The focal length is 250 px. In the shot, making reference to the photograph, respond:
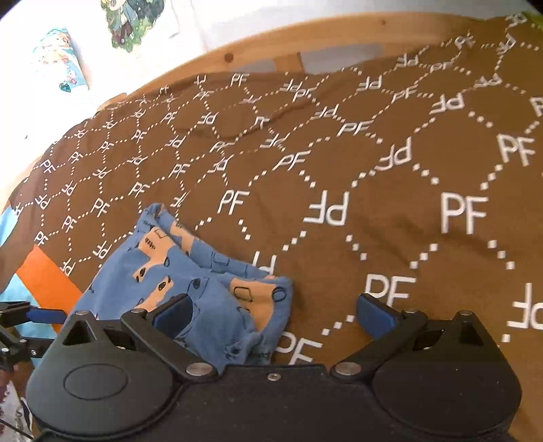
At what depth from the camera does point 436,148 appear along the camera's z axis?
0.145m

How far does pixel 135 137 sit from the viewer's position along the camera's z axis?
15.90 inches

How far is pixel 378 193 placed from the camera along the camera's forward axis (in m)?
0.165

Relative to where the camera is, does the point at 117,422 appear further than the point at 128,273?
No

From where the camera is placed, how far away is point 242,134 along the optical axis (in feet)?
1.118

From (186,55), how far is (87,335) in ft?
2.008

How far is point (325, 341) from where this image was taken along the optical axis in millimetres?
143

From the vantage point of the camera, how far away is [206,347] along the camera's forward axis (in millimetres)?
142

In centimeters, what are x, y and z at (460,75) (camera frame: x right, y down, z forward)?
(18.8, -16.3, 16.5)

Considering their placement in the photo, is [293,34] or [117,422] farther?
[293,34]

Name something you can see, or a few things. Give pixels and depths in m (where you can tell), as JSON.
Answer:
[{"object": "patterned pillow", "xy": [58, 58]}, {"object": "pants", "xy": [190, 279], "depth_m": 0.189}]

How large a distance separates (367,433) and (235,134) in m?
0.370

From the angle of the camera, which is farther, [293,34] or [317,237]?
[293,34]

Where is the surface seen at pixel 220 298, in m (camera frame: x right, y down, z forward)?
(-0.037, 0.042, 0.167)

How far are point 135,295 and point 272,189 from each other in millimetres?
156

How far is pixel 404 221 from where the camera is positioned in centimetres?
14.6

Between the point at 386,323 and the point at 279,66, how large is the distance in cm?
43.2

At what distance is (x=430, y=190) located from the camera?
0.138 meters
